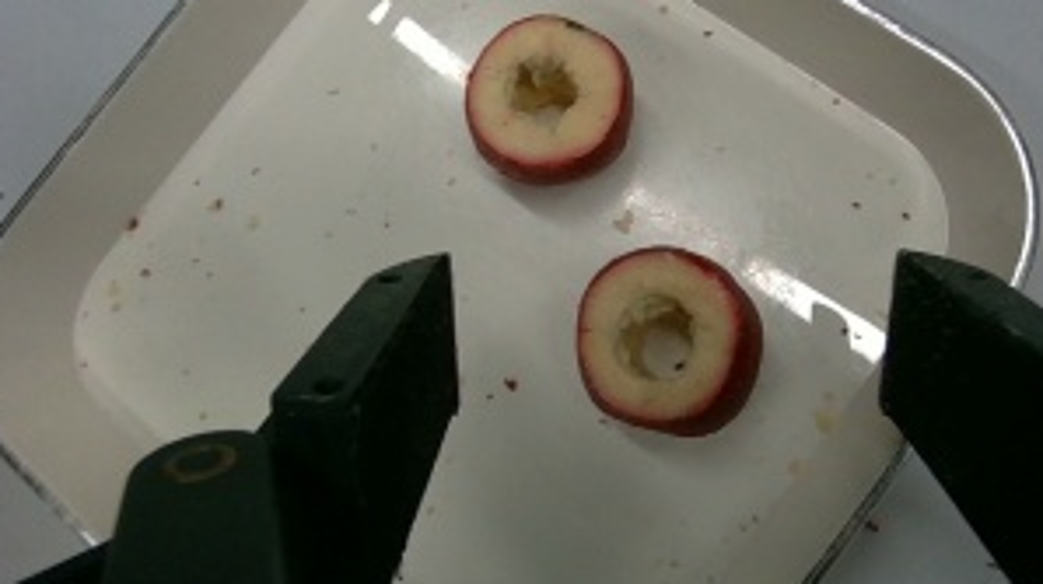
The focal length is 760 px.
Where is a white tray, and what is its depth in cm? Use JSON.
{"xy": [267, 169], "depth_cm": 15.3}
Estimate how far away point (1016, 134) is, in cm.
11.8
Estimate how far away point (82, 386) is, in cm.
15.0
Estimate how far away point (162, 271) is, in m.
0.153
